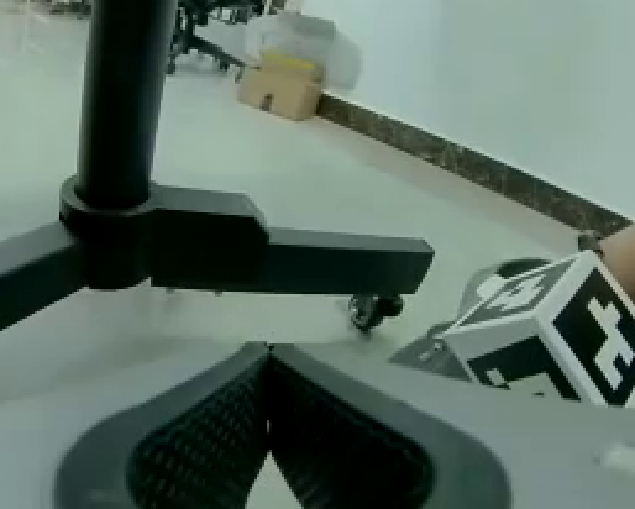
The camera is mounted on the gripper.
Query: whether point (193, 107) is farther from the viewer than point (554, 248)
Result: Yes.
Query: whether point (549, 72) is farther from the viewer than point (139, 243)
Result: Yes.
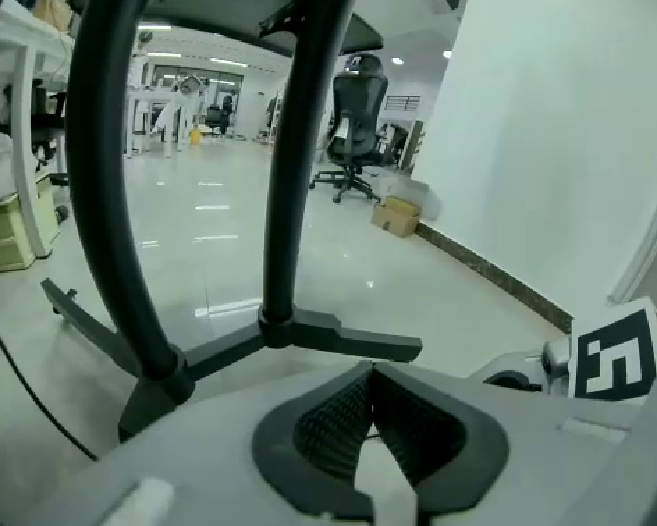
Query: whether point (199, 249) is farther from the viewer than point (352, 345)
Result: Yes.
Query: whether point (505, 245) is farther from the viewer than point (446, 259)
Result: No.
